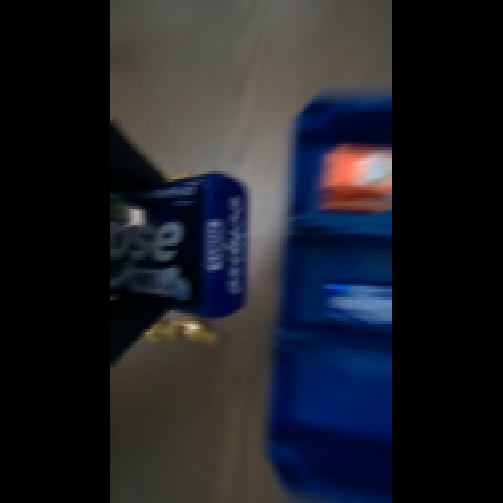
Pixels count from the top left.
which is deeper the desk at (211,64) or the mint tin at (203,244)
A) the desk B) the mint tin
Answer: A
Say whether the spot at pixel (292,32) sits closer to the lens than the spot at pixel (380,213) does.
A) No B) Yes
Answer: A
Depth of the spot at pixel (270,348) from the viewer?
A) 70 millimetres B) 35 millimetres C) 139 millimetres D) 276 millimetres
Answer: D
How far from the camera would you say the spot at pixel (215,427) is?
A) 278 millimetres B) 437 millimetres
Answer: A
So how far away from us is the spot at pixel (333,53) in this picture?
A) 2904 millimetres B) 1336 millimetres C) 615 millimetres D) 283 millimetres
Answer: D
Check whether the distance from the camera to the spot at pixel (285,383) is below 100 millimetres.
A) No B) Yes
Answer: A
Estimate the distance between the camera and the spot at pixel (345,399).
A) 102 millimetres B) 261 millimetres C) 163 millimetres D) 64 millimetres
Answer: B
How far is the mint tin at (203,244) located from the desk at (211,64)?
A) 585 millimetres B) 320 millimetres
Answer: B
